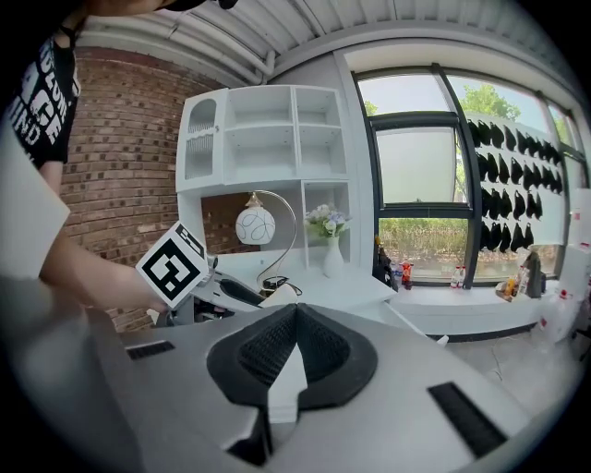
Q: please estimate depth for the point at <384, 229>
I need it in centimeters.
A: Depth: 119.8 centimeters.
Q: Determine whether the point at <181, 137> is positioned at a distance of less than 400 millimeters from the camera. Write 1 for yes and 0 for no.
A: 0
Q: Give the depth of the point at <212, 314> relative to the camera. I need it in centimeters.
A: The depth is 14.9 centimeters.
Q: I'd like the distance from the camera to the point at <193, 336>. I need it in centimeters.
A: 5.2 centimeters or so.
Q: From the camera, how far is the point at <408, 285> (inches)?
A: The depth is 39.8 inches.
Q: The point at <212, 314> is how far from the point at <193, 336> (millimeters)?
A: ~121 millimeters
